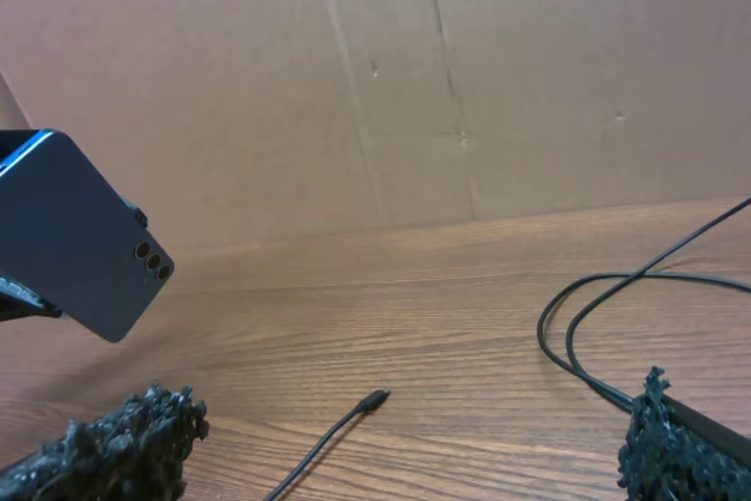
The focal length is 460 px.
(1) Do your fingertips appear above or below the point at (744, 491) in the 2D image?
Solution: Above.
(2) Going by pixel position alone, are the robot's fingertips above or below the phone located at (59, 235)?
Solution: Below.
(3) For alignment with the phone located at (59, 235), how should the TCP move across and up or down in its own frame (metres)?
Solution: 0.215 meters to the left and 0.037 meters down.
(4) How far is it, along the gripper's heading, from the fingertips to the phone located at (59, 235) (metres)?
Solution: 0.177 meters.
